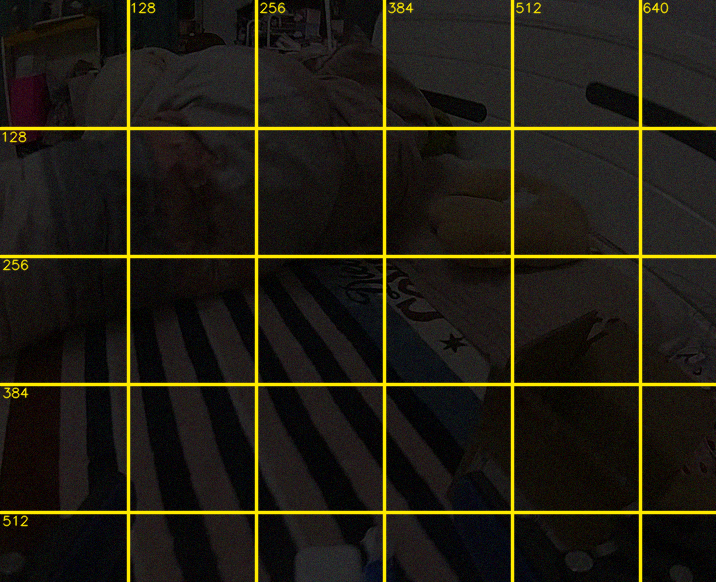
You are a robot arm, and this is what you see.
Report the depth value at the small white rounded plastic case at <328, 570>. 264 mm
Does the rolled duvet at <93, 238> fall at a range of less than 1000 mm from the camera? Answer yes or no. yes
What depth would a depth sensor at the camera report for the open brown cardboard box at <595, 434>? 345 mm
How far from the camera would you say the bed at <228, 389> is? 445 mm
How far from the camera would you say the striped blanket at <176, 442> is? 366 mm
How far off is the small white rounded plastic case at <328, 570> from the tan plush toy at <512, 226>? 507 mm
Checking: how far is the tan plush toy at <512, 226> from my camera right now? 580 mm
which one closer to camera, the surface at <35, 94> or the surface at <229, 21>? the surface at <35, 94>
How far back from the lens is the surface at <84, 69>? 1923 mm
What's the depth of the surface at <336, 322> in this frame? 581 mm
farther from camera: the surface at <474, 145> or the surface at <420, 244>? the surface at <474, 145>
